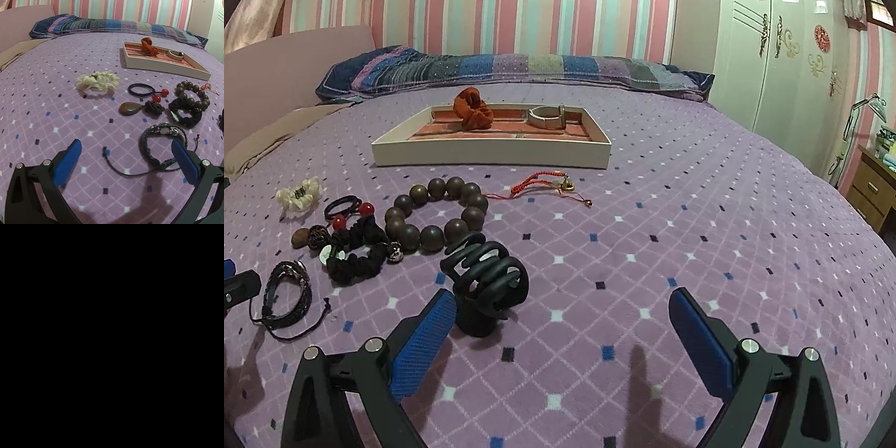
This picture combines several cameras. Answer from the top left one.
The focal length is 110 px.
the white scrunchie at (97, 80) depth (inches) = 7.0
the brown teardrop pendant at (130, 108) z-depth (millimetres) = 180
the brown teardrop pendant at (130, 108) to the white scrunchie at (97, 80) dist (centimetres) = 7.1
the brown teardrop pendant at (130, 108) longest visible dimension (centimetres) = 3.9
